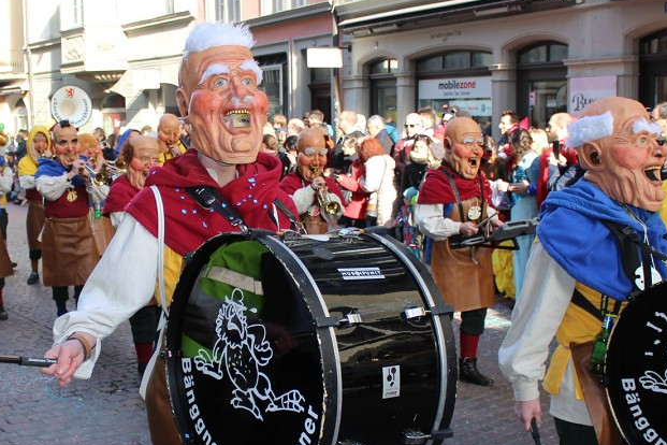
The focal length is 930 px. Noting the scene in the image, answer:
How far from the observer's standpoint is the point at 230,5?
22773mm

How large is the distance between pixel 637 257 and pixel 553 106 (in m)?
11.3

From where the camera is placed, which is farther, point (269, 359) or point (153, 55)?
point (153, 55)

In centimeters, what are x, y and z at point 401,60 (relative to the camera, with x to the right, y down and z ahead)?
(121, -293, 1719)

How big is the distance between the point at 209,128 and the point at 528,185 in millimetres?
6447

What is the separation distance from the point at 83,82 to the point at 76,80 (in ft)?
1.76

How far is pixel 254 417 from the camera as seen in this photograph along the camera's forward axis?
2.62 metres

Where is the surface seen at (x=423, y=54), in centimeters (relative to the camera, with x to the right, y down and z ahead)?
(158, -298, 1689)

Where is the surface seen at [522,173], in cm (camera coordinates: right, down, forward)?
(187, -49, 957)

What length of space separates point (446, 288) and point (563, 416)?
332 cm

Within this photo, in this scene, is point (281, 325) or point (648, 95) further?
point (648, 95)

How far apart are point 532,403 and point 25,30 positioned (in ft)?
108

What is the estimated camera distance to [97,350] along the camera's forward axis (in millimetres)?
3123

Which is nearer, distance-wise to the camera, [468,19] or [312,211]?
[312,211]

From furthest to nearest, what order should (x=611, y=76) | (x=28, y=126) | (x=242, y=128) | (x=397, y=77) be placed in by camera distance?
(x=28, y=126) → (x=397, y=77) → (x=611, y=76) → (x=242, y=128)

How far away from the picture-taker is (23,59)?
33784mm

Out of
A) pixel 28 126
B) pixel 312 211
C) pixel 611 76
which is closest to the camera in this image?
pixel 312 211

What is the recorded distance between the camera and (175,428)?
9.56ft

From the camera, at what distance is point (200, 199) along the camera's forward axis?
3.06 meters

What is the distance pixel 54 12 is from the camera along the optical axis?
31087 millimetres

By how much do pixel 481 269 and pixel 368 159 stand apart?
3328 millimetres

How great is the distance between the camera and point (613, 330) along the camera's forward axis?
3245 millimetres

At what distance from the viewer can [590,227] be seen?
3466 millimetres
